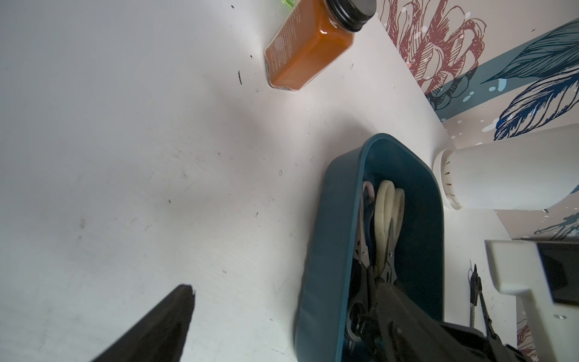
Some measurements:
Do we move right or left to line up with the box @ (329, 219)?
Right.
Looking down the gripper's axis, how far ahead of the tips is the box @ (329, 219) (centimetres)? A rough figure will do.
~10 centimetres.
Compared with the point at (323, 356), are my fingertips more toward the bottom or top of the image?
Top.
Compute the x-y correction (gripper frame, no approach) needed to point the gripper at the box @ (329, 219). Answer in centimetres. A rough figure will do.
Right: 4 centimetres, down: 4 centimetres.
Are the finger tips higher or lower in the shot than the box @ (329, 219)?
Lower.
